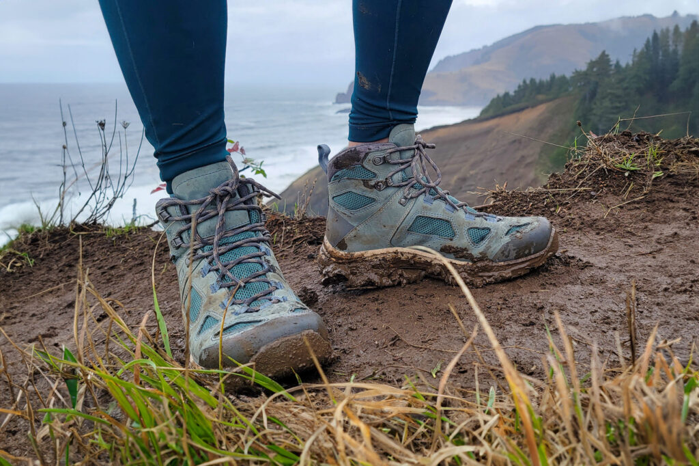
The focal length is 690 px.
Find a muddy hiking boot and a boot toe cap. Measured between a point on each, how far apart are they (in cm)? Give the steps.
Muddy hiking boot: pixel (416, 216), depth ≈ 81.5 cm
Boot toe cap: pixel (525, 242), depth ≈ 80.0 cm
Gap across the image ≈ 12.9 cm
Depth gap = 81.5 − 80.0 = 1.5 cm
Distance = √(gap across the image² + depth gap²) = √(12.9² + 1.5²) = 13.0 cm
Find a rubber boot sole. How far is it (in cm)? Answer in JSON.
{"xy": [418, 266], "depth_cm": 81.7}
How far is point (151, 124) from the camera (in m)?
0.689
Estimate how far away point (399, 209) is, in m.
0.814
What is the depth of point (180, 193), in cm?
72.1
